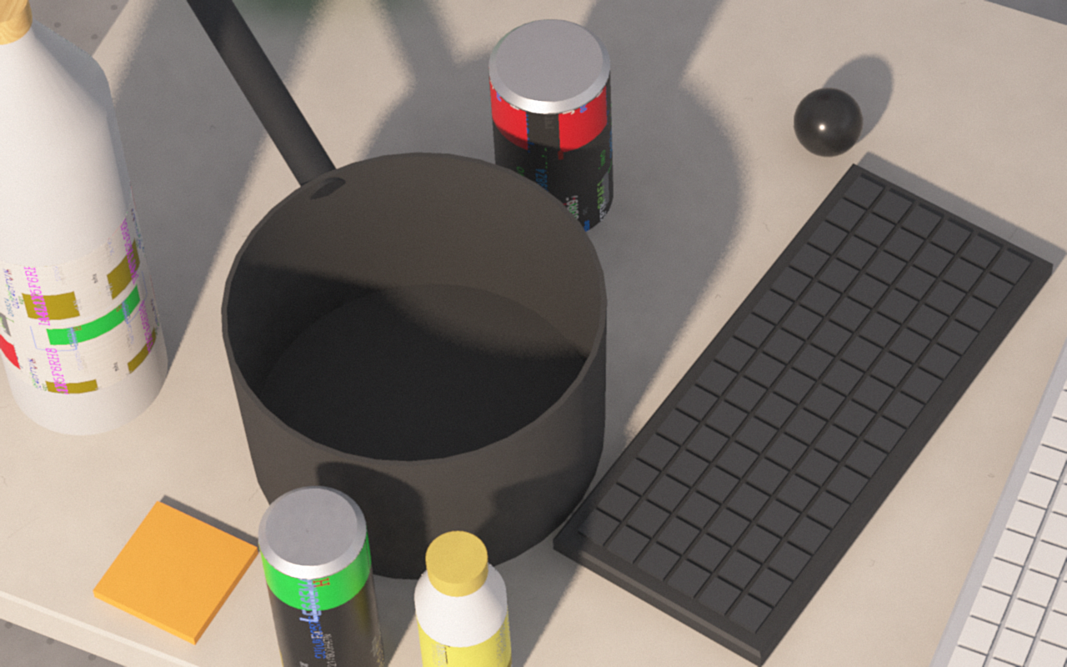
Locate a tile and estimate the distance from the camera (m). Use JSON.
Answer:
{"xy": [175, 573], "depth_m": 1.793}

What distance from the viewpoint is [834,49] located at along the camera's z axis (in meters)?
1.993

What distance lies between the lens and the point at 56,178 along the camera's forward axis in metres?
1.675

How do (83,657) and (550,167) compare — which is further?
(83,657)

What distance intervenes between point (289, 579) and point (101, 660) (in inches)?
49.15

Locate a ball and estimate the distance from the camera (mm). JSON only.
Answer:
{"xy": [828, 122], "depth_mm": 1917}

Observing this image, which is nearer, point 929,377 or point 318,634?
point 318,634

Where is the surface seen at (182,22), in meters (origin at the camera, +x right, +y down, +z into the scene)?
(-0.209, -0.185, 2.023)

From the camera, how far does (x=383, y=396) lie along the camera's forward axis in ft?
6.094

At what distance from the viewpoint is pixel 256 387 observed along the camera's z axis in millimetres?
1849

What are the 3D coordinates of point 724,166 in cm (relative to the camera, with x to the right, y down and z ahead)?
(11.0, -9.6, 194.6)

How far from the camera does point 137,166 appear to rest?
6.434ft

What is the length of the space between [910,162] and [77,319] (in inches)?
19.46

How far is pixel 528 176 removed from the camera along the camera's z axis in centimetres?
187.1

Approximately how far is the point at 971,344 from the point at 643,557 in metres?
0.225

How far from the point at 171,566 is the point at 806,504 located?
0.337m

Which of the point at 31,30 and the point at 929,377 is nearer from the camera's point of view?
the point at 31,30

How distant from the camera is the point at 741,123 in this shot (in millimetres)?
1964

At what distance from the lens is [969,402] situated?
184.6 centimetres
